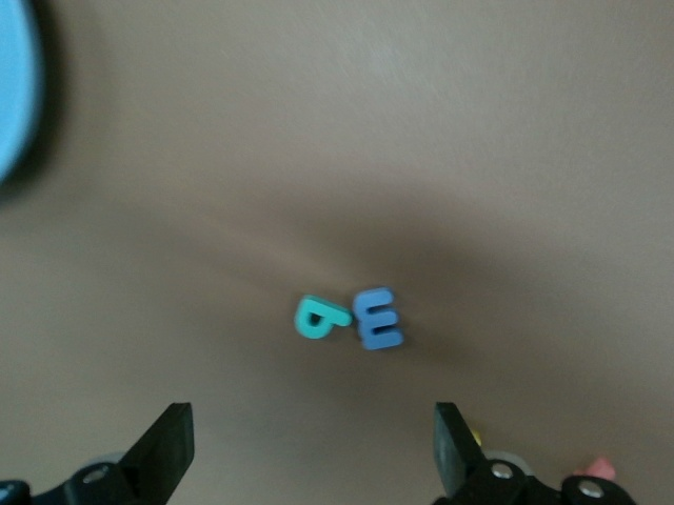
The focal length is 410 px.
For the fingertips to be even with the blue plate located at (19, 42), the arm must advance 6.2cm.
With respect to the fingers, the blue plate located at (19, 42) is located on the left.
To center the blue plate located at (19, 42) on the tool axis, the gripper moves 15.7cm to the left and 16.9cm up.
